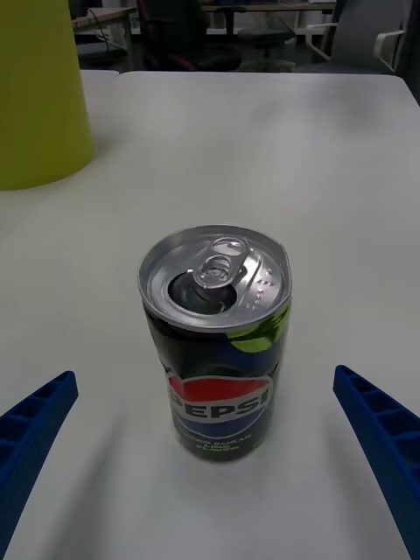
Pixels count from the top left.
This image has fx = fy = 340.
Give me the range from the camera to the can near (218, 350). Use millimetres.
Roughly 105 millimetres.
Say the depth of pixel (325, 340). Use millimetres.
Roughly 216 millimetres.
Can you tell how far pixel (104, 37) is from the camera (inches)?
Roughly 110.8 inches.
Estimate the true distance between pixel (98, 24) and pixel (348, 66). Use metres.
Roughly 1.658 metres.
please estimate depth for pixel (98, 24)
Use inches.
Roughly 87.6 inches.
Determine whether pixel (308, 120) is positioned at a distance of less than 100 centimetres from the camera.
Yes.
